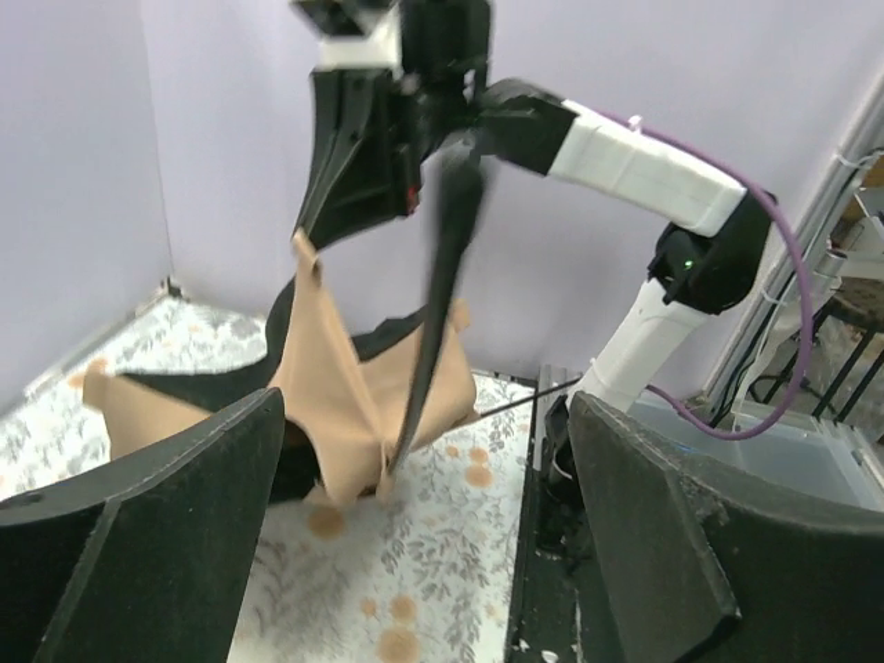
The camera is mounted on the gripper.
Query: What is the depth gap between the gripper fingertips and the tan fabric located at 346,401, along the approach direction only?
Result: 3.9 inches
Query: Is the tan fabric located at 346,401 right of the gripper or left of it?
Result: left
